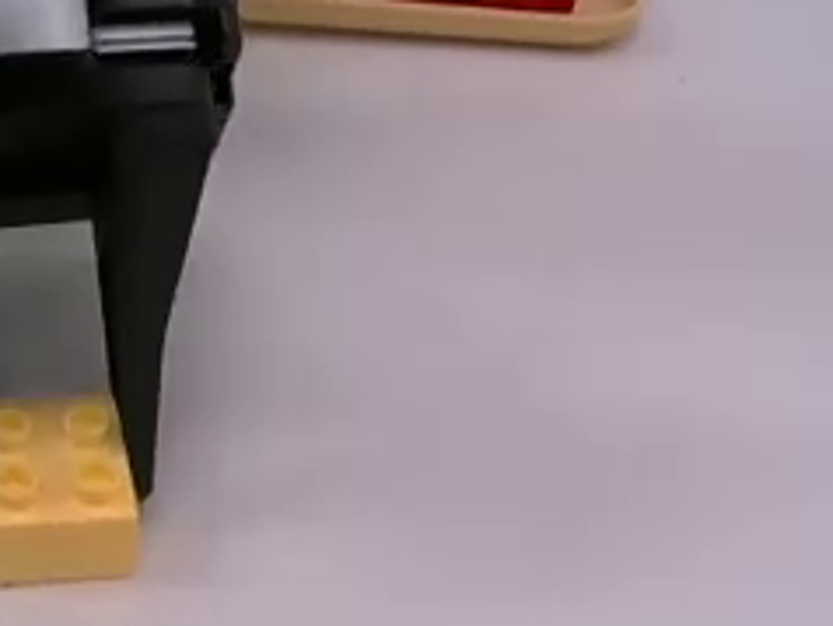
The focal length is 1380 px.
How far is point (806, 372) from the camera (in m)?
0.367
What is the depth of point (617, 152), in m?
0.438
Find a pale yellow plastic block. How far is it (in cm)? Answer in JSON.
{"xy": [57, 512], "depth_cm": 27.3}
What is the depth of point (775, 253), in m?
0.407
